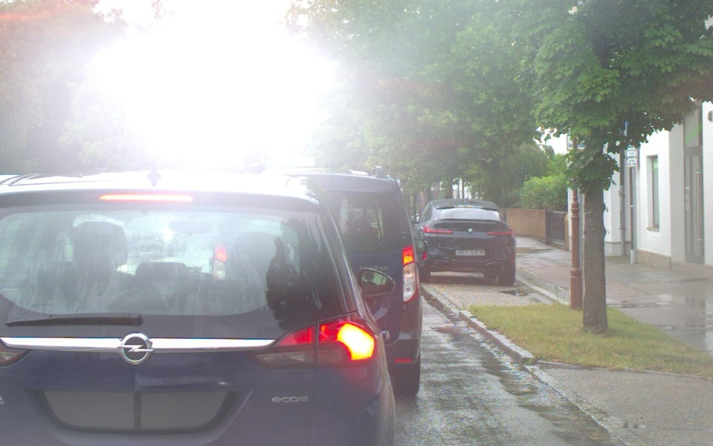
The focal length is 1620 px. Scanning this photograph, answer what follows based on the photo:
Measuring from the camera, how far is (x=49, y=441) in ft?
17.6

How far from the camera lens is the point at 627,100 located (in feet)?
54.1

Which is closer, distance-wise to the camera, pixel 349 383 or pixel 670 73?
pixel 349 383

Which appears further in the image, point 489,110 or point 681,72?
point 489,110

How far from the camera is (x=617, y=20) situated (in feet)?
53.3

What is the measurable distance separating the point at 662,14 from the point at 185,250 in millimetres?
11644

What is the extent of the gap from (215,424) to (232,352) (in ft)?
0.84

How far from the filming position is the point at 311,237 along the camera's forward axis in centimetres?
552

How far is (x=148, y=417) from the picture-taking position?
5.42 m

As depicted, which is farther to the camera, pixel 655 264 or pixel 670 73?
pixel 655 264

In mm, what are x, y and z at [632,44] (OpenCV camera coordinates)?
(3250, -2080, 19063)

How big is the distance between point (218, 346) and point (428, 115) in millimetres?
37029

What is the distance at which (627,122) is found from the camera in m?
16.3

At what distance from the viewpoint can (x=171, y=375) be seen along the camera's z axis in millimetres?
5354

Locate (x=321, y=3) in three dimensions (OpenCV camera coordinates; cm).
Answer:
(-101, -629, 4668)

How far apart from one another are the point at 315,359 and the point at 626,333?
41.2 feet

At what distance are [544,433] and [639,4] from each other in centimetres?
653

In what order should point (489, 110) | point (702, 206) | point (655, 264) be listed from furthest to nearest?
point (489, 110) → point (655, 264) → point (702, 206)

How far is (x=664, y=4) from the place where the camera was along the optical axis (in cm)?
1743

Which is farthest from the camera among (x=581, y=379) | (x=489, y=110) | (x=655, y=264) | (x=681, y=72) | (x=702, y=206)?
(x=489, y=110)

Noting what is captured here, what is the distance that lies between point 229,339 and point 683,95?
11.8 metres

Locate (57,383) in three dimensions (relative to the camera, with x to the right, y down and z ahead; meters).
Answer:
(-0.99, 0.53, 5.33)

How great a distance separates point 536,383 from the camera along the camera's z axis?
1417cm
